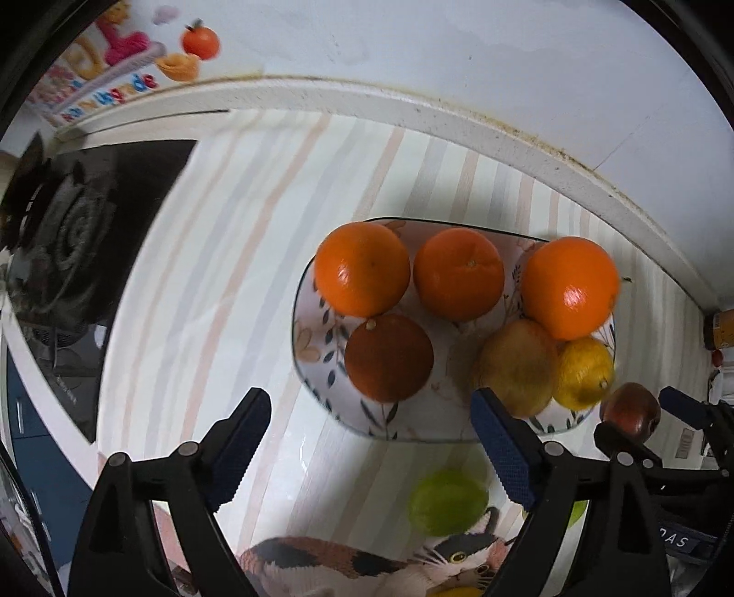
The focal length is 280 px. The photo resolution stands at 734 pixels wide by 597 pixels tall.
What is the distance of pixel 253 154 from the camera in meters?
0.246

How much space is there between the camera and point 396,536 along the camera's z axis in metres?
0.186

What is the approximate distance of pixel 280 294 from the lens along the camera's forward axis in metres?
0.222

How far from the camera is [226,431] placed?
7.9 centimetres

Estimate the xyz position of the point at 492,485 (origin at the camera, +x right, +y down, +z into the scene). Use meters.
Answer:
(0.108, 0.150, 0.193)

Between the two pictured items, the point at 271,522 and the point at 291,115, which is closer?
the point at 271,522

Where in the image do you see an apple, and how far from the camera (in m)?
[516,368], 0.145 m

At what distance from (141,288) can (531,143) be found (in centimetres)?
41.8

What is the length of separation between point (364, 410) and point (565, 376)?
0.149 m

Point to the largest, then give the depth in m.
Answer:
(569,287), 0.150 m

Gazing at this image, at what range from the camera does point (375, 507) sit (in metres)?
0.192

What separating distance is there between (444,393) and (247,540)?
0.233m

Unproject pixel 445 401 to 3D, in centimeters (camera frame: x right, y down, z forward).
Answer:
(5.7, 6.7, 19.7)

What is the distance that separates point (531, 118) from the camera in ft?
0.597

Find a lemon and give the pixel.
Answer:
[583,373]

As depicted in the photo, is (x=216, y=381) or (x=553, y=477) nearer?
(x=553, y=477)

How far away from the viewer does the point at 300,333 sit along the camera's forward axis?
189 mm

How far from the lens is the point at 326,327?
0.202m

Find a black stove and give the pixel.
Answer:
[69,230]

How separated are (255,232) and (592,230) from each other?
0.352 m

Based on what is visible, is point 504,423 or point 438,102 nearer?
point 504,423

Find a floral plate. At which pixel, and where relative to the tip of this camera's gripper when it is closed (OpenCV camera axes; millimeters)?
(317, 354), offset (-36, -5, 63)
